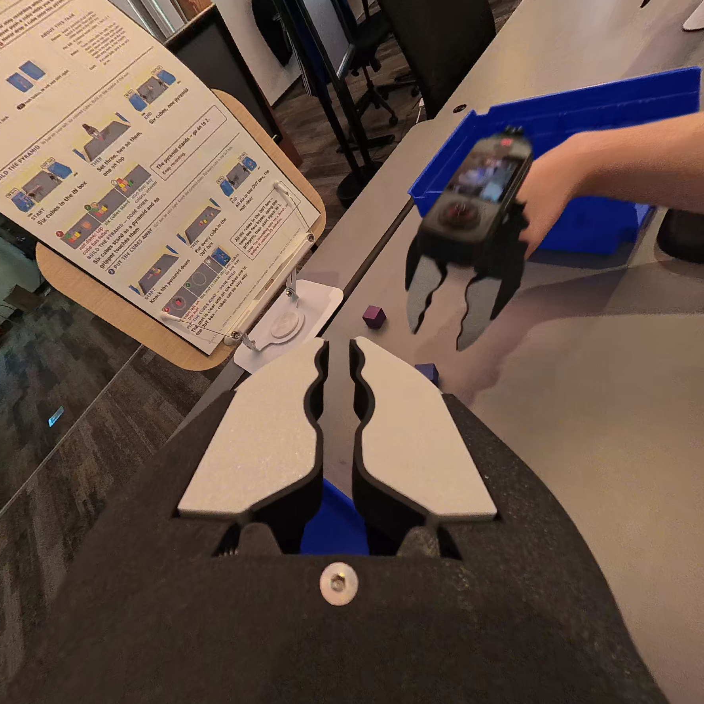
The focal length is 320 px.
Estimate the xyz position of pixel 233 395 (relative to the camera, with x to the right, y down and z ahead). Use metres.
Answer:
(-0.035, 0.013, 0.093)

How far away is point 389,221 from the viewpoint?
676 millimetres

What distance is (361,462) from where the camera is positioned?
0.073 m

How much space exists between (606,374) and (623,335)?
0.053 meters

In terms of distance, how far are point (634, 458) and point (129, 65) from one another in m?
0.698

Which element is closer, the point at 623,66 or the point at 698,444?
the point at 698,444

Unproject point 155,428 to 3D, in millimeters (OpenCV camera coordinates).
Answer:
(-1174, 461, 1843)

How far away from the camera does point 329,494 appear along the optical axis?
0.403 m

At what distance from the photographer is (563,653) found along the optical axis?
0.043 meters

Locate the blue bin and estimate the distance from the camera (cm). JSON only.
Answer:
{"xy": [579, 116], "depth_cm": 48.8}

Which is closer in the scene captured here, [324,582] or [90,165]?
[324,582]

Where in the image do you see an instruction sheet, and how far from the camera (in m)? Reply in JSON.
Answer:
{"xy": [107, 166], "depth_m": 0.370}

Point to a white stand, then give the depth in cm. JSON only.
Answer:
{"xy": [291, 321], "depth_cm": 61.3}

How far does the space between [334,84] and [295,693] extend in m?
1.108

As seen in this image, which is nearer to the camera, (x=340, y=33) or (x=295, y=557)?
(x=295, y=557)

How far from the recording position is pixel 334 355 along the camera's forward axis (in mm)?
532

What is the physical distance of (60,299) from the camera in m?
4.530

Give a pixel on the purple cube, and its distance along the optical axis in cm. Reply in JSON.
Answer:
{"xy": [374, 316], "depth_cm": 50.7}

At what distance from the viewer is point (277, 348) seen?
0.600m

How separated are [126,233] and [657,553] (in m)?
0.612

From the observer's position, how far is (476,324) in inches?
12.53

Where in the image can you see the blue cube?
(427,371)
